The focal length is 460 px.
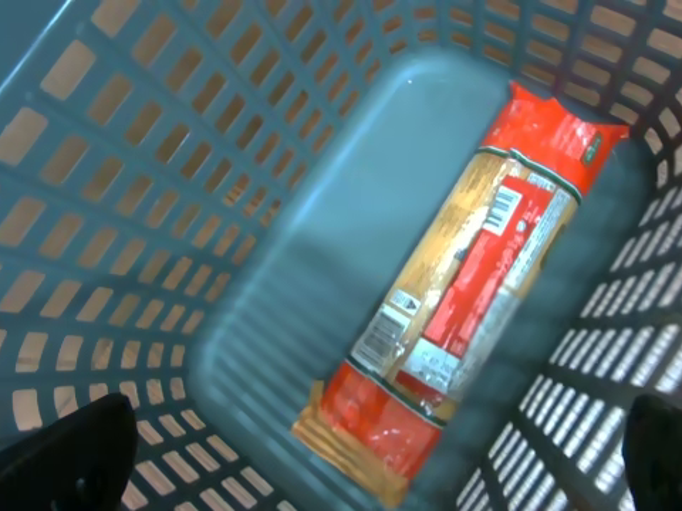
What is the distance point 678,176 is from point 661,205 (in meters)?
0.019

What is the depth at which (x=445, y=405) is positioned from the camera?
30.0 centimetres

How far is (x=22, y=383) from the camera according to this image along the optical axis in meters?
0.261

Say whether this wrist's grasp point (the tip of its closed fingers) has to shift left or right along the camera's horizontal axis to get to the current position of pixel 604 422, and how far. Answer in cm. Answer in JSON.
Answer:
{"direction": "right", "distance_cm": 10.0}

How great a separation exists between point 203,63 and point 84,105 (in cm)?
6.6

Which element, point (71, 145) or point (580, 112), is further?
point (580, 112)

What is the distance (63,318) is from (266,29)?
0.673 ft

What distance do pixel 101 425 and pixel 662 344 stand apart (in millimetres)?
186

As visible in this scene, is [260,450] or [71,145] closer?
[71,145]

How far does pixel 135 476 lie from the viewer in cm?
27.1

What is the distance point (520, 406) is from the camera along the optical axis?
0.951ft

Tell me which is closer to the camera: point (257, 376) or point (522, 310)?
point (522, 310)

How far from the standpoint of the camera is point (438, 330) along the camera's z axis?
299 mm

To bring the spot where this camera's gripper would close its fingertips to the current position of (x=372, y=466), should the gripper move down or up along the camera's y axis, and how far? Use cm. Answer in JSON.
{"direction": "down", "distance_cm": 10.8}

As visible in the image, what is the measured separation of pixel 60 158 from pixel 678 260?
11.40 inches

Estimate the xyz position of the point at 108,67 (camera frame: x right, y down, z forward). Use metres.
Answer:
(-0.106, -0.087, 0.218)

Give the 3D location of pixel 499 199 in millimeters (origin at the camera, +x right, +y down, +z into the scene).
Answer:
(107, -38, 306)

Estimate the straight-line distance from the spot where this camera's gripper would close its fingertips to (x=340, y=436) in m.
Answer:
0.241

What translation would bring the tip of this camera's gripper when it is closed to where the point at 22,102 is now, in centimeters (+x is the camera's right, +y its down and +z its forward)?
(-13.8, -9.8, 10.5)

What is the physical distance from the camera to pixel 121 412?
92mm

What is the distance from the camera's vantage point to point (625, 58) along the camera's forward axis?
0.886 feet

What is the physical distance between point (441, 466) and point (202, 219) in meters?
0.236

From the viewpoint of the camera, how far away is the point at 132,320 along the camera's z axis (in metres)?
0.319

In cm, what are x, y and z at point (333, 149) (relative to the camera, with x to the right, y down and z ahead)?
(-0.6, -8.8, 38.4)

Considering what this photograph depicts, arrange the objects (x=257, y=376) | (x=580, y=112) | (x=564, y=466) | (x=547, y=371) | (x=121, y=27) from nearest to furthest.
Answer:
(x=564, y=466), (x=121, y=27), (x=547, y=371), (x=580, y=112), (x=257, y=376)

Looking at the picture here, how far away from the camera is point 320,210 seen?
0.384 m

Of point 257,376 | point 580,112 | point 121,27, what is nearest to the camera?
point 121,27
